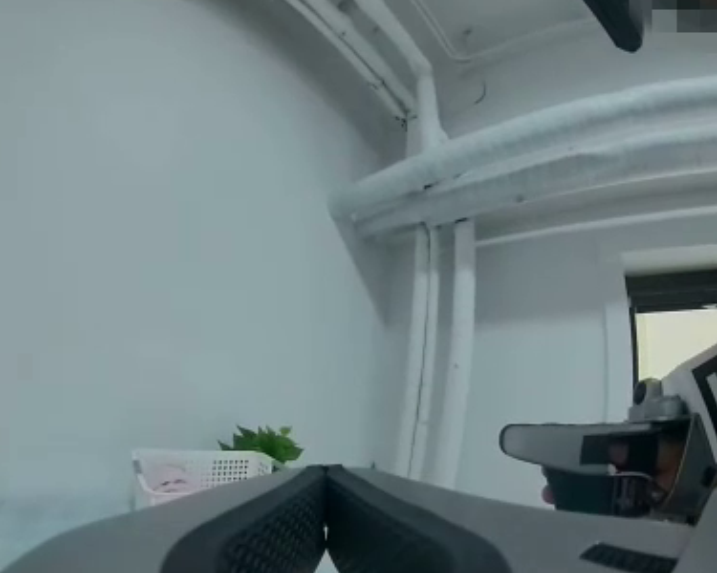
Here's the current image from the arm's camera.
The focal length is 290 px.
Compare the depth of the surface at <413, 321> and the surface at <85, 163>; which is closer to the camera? The surface at <85, 163>
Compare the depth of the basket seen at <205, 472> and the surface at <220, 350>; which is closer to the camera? The basket seen at <205, 472>
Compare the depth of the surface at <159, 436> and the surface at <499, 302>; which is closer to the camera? The surface at <159, 436>
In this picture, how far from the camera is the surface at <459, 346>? Approx. 108.4 centimeters
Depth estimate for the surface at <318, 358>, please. Approx. 116.9 centimeters
